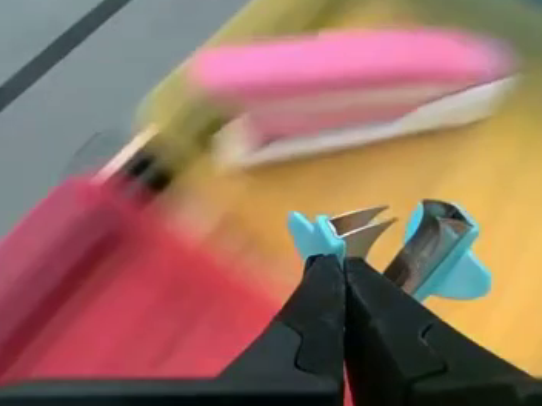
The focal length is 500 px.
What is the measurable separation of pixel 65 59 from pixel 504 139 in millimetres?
1412

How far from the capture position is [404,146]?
0.976ft

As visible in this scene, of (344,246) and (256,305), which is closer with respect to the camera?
(344,246)

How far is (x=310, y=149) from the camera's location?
29.5 centimetres

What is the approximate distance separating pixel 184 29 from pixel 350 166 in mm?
1303

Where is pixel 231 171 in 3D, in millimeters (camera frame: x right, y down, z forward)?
(-23, -19, 297)

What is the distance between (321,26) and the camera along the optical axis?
327 millimetres

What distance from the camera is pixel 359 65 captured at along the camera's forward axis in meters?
0.244

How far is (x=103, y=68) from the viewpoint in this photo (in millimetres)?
1424

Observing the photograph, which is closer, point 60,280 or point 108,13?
point 60,280

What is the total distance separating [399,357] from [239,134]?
24.2 cm

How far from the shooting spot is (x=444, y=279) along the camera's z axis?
5.02 inches

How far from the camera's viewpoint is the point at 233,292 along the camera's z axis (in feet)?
0.830

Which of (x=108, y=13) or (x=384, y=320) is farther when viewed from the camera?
(x=108, y=13)

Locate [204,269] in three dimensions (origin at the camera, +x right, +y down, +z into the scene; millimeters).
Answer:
(-33, 33, 251)

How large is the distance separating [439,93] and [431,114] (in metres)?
0.017

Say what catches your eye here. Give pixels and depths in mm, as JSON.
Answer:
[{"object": "light-blue staple remover", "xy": [428, 249], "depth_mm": 125}]

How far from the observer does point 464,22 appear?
0.951 feet
